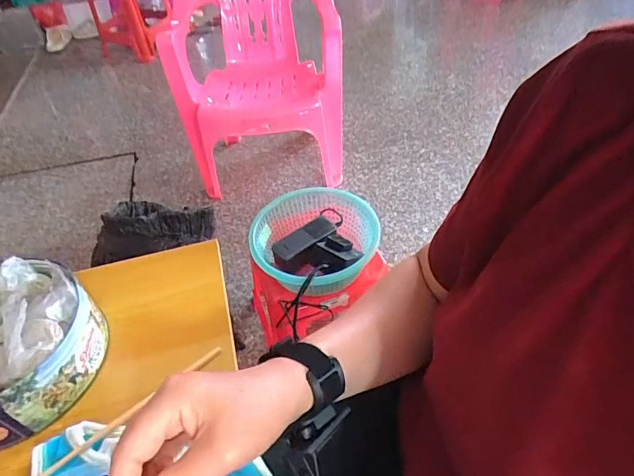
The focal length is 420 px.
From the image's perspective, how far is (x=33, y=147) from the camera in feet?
4.908

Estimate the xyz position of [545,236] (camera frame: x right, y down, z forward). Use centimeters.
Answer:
(13.0, -0.1, 24.1)

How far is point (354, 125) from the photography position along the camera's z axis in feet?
5.133

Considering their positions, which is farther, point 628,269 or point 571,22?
point 571,22

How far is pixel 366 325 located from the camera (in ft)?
1.233

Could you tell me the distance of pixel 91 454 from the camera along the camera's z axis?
39.1cm

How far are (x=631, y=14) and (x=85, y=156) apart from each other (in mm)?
2652

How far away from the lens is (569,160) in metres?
0.237

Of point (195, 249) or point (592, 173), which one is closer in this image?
point (592, 173)

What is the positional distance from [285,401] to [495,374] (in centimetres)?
13.7

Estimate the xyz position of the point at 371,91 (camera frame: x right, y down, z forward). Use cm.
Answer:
(22.4, -59.9, 173.2)

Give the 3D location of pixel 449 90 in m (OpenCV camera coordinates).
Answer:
(0.524, -0.580, 1.671)

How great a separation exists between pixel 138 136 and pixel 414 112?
3.355ft

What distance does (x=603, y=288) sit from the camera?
0.701ft

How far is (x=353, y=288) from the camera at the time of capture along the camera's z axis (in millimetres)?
795

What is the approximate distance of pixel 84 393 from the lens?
43.8 centimetres

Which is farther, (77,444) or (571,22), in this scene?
(571,22)

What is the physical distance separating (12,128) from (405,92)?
1.479 m

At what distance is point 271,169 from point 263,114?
29.7cm

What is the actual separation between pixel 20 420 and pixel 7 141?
58.05 inches

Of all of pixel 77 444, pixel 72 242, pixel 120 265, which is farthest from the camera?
pixel 72 242

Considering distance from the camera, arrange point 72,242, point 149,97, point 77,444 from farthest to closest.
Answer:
1. point 149,97
2. point 72,242
3. point 77,444

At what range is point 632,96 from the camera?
211 mm
